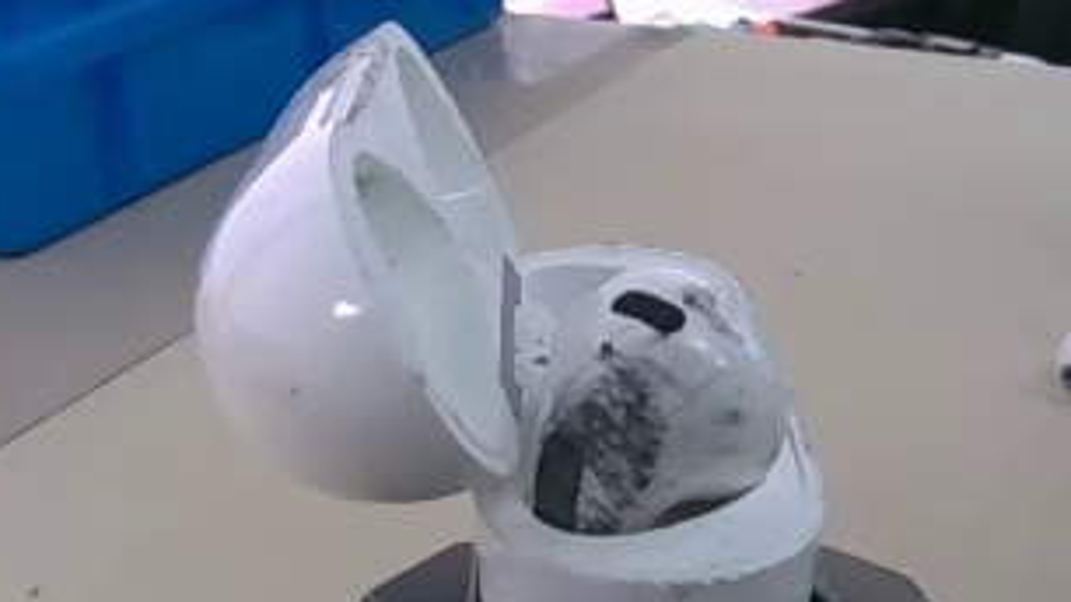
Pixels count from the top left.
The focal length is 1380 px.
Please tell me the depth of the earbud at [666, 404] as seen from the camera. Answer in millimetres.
76 mm
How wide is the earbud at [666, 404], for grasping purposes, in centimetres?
1.4 cm
